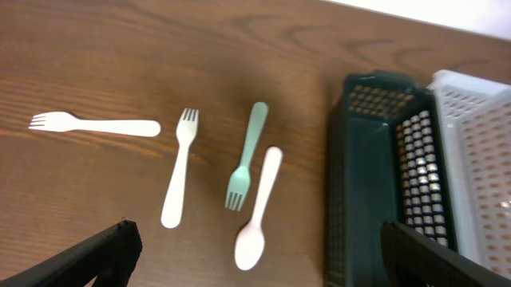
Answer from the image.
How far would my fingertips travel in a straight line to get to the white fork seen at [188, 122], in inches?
~11.1 inches
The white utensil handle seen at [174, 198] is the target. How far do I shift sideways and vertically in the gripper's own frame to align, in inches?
left by 4.0 inches, down by 5.1 inches
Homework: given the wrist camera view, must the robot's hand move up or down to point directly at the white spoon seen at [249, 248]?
down
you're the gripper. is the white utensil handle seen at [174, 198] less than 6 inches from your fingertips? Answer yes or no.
no
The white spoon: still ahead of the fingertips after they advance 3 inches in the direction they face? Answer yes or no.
yes
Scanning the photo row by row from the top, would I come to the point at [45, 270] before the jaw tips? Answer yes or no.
no
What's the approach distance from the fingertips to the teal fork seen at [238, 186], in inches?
~8.1 inches
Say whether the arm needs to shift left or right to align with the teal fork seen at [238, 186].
left
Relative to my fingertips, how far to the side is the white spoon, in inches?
left by 0.4 inches
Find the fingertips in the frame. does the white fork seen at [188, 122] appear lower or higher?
higher
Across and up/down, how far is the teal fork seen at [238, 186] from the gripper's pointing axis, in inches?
left by 1.0 inches, down by 4.9 inches
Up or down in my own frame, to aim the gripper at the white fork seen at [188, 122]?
down
